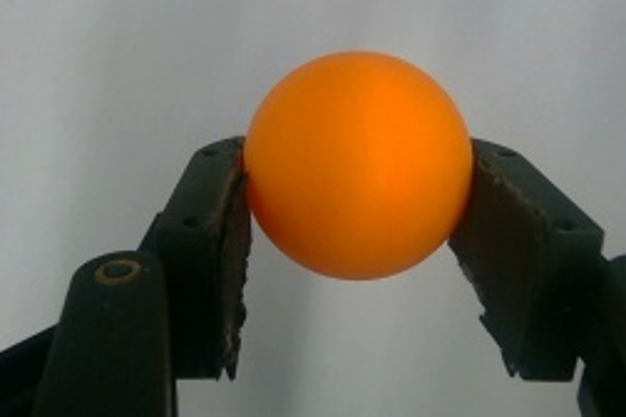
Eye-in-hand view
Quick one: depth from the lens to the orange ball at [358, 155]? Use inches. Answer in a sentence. From the viewpoint of this photo, the orange ball at [358, 155] is 2.9 in away.
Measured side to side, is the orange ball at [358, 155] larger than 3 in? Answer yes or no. No
